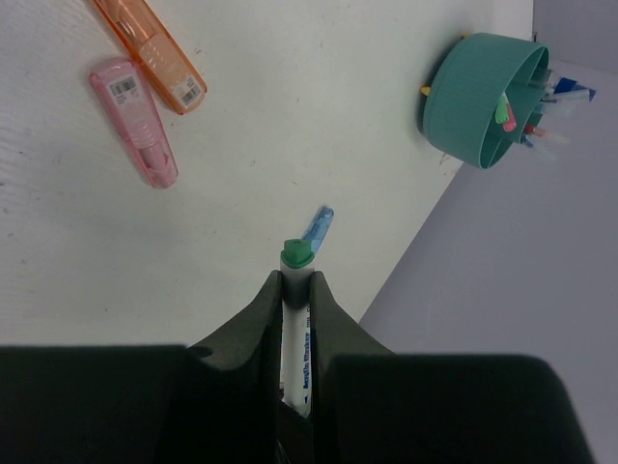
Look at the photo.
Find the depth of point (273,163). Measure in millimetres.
335 millimetres
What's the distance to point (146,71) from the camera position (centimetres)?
21.1 centimetres
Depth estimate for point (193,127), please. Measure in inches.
10.2 inches
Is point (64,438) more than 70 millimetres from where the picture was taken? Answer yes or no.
no
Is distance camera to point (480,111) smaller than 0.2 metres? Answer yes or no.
no
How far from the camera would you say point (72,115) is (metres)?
0.203 metres
